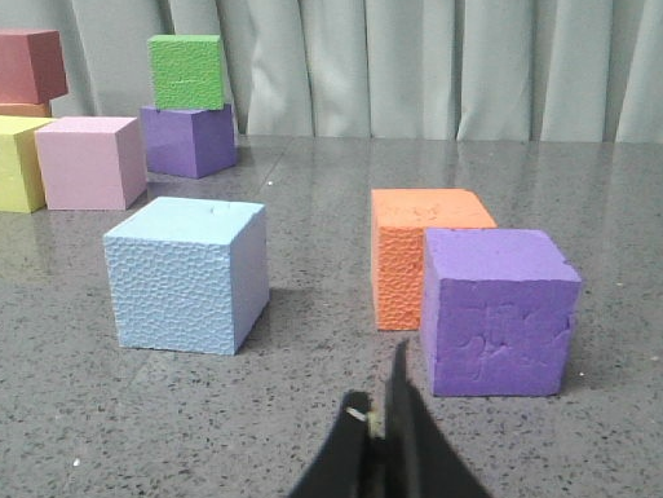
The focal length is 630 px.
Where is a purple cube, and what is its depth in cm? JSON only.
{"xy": [498, 309], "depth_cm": 26.7}
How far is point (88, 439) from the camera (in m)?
0.255
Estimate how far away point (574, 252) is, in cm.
44.1
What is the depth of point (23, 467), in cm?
24.0
